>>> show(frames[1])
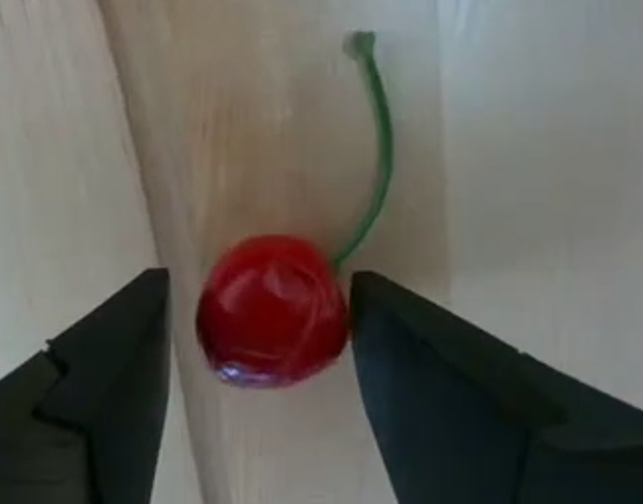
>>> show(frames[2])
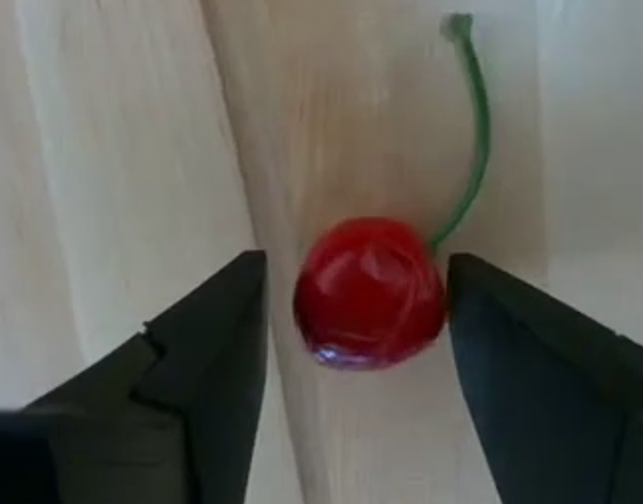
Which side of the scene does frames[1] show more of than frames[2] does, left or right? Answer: right
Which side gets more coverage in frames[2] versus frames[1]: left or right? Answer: left
